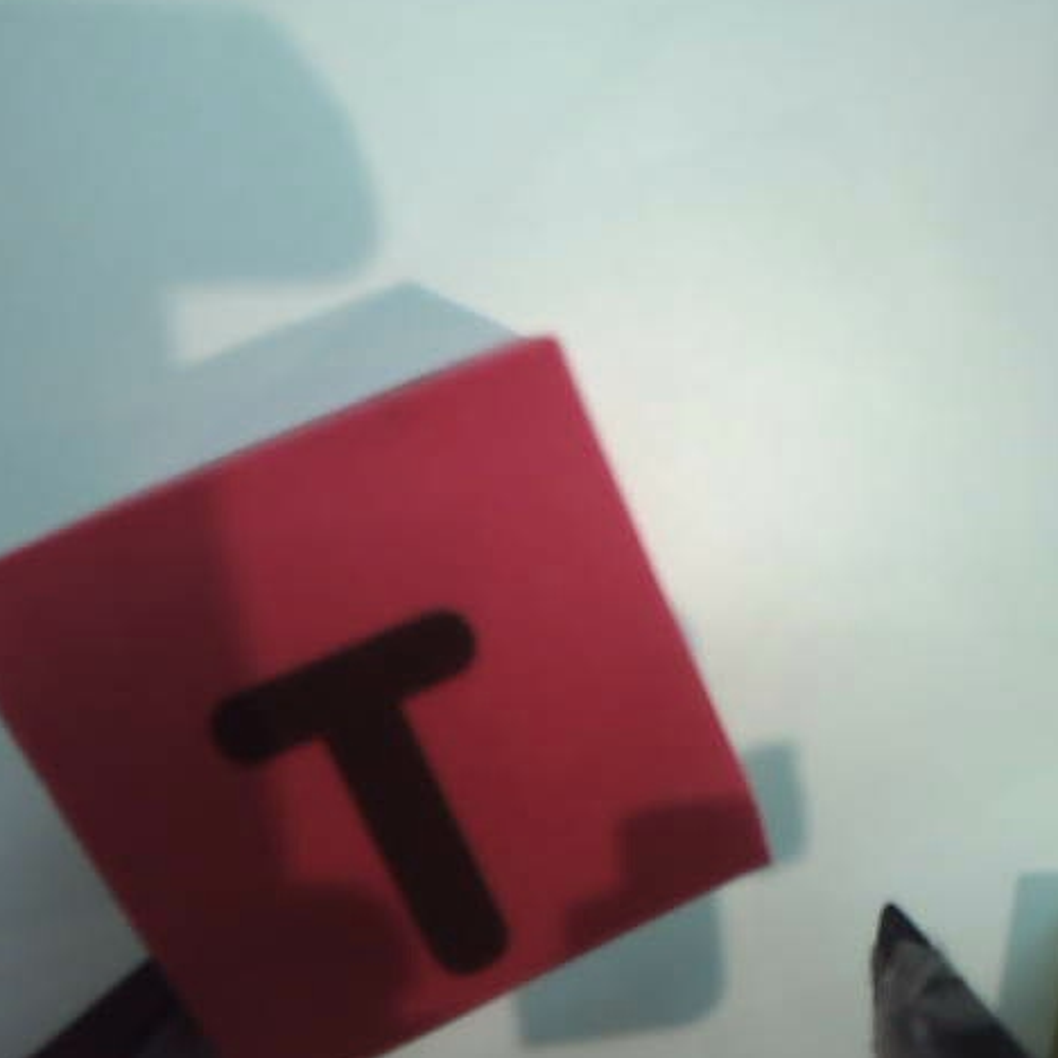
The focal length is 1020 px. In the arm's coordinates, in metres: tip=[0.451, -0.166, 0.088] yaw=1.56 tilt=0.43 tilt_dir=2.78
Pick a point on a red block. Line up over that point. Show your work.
Red block: at (344, 866)
Where the gripper would land: (556, 942)
Error right in the image ≈ -0.018 m
Error up in the image ≈ 0.012 m
Image right, in the arm's axes = (cos(yaw), sin(yaw)) = (cos(1.56), sin(1.56)) = (0.011, 1.000)
Image up, in the arm's axes = (-sin(yaw), cos(yaw)) = (-1.000, 0.011)
Move = error right × image right + error up × image up = -0.018 × (0.011, 1.000) + 0.012 × (-1.000, 0.011) = (-0.012, -0.018) m
Goal = tip + move = (0.451, -0.166) + (-0.012, -0.018) = (0.439, -0.184) m
Distance to move = √((-0.012)² + (-0.018)²) = 0.022 m
Lined up to begin with (within 0.02 m)? 0.022 ≥ 0.02, so no
